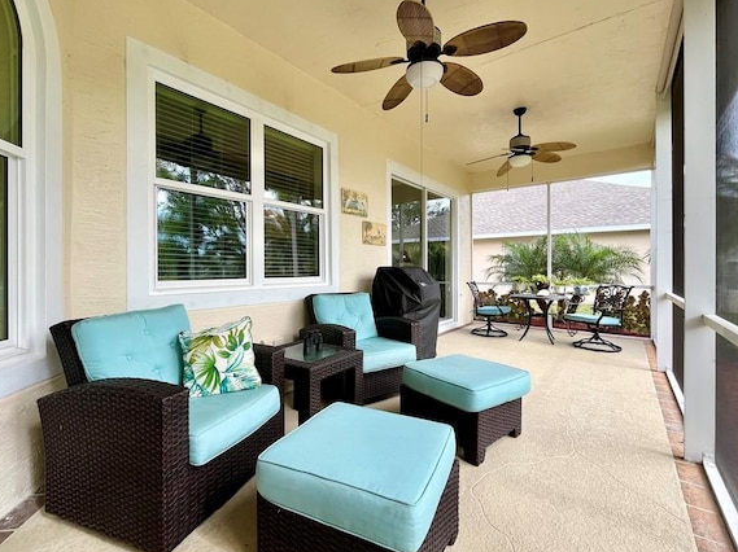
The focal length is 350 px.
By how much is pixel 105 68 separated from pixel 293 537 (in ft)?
8.68

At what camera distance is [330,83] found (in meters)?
3.62

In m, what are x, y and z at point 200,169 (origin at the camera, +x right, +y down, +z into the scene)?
(-1.27, -0.80, 2.62)

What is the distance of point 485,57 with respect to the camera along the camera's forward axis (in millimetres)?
3211

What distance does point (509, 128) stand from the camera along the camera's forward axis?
4.90m

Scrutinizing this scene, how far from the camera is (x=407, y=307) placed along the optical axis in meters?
3.64

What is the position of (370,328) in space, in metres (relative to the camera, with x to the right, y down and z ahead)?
(0.00, 0.51, 3.40)

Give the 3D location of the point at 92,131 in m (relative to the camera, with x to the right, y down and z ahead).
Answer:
(-1.60, -0.83, 2.00)

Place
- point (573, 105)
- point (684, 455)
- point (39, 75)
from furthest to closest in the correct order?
point (573, 105) → point (684, 455) → point (39, 75)

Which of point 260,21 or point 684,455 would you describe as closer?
point 684,455

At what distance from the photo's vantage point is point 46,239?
170 centimetres

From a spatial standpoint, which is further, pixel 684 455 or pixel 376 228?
pixel 376 228

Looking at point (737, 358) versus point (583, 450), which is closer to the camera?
point (737, 358)

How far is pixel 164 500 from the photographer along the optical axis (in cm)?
127

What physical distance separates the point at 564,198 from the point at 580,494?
21.6 feet

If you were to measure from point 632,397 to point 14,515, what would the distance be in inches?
161

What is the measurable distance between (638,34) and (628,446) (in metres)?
3.13

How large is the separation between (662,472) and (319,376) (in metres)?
1.94

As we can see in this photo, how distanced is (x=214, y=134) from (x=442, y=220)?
4.34 m

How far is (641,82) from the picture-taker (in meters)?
3.73

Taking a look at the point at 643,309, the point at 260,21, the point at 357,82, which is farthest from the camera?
the point at 643,309

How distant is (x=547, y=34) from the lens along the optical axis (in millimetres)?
2938

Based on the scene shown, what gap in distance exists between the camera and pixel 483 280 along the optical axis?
7477 mm
